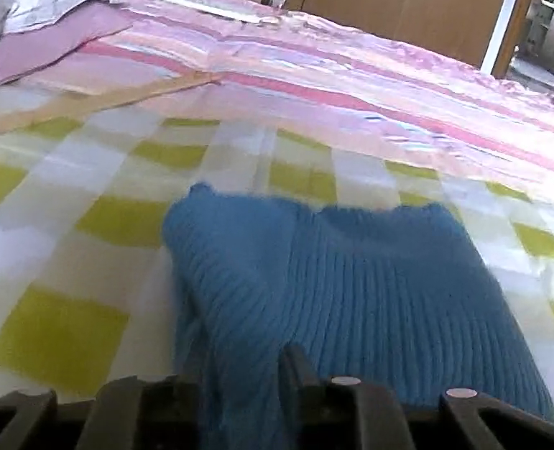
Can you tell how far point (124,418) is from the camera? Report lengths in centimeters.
around 8.1 centimeters
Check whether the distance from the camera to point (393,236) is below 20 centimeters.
nope
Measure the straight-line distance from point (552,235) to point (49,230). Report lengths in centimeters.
around 43.6 centimeters
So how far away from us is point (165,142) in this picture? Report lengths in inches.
around 17.3 inches
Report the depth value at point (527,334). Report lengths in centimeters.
around 32.9 centimeters
